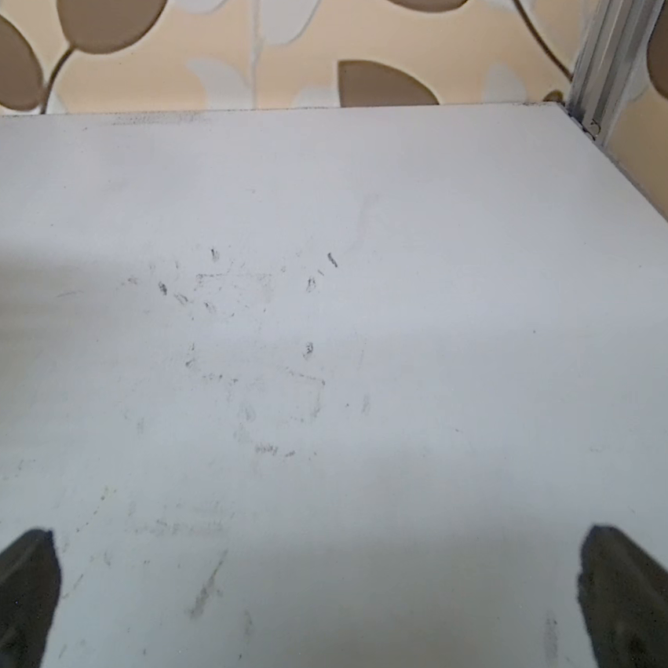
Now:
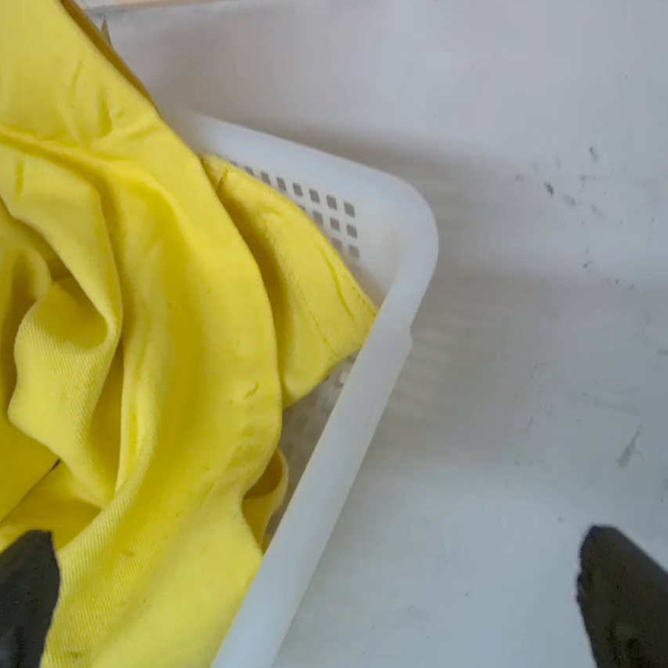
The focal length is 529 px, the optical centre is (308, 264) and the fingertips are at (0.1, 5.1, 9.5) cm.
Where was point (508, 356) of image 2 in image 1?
[71, 486]
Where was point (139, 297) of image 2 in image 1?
out of view
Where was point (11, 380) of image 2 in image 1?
out of view
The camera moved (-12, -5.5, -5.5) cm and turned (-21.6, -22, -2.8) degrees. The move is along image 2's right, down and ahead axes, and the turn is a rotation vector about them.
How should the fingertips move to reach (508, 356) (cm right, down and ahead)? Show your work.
Match in image 1: (71, 486)
Lens distortion: small
Without the rotation = (71, 486) rotated by (21.6, 22, 2.8) degrees = (294, 259)
Parallax in x = 294 - 508 = -214 px
Pixels from centre = 294 - 308 = -14 px
Depth = (focal length * move right - pixels from centre * move ahead) / parallax = (529 * (-12) - (-14) * (-5.5)) / (-214) = (-6348 - 77) / (-214) = -6425 / (-214) = 30.0 cm
Right of the camera: about 11.3 cm
Down from the camera: about 4.9 cm
From the fingertips = (right, down, depth) - fingertips = (11.3, 4.9, 30.0) - (0.1, 5.1, 9.5) = (11.2, -0.2, 20.5) cm
Is that point where the fingertips would close? no
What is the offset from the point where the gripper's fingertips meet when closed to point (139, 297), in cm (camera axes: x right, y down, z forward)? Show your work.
Match in image 1: out of view, so can't triangulate
Depth: about 27.1 cm
Right of the camera = (x - centre x) * depth / focal length = (139 - 308) * 27.1 / 529 = -8.7 cm
Down from the camera = (y - centre y) * depth / focal length = (297 - 264) * 27.1 / 529 = 1.7 cm
From the fingertips = (right, down, depth) - fingertips = (-8.7, 1.7, 27.1) - (0.1, 5.1, 9.5) = (-8.8, -3.4, 17.6) cm
Is that point where the fingertips would close? no
